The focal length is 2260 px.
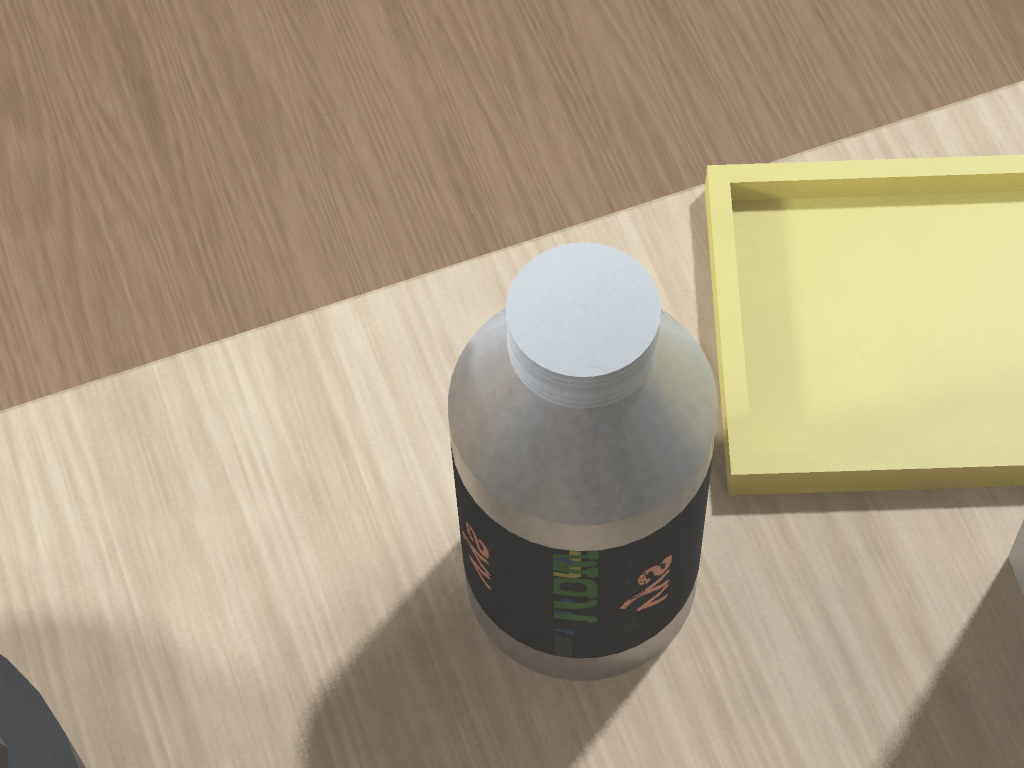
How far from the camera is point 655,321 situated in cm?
43.5

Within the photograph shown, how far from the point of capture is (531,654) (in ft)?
1.735

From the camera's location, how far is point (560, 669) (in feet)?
1.743

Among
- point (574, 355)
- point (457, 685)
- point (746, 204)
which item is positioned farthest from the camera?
point (746, 204)

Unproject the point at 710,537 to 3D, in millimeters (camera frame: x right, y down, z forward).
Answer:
(49, 38, 553)

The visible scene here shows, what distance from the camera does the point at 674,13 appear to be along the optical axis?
1.587m

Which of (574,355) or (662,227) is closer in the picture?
(574,355)

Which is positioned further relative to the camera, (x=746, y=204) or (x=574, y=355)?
(x=746, y=204)

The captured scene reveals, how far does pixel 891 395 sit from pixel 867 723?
0.282ft

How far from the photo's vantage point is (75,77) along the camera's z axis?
1.573 m

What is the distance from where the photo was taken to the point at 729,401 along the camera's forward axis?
1.829ft

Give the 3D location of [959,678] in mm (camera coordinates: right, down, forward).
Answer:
(106, 70, 535)

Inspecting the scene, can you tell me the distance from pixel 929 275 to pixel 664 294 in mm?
68

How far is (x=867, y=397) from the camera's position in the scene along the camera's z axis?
56.7cm

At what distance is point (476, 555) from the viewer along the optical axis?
50.3cm

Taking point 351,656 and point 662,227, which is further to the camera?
point 662,227

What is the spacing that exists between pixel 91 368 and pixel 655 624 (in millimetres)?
995

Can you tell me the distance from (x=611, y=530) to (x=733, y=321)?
0.121 meters

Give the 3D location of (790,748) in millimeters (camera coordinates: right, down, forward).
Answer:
(65, 85, 528)

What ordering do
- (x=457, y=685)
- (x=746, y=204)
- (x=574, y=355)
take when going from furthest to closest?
1. (x=746, y=204)
2. (x=457, y=685)
3. (x=574, y=355)

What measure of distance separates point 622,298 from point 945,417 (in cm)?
15.5

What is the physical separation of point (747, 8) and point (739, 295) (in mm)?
1039

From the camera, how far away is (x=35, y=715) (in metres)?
0.500
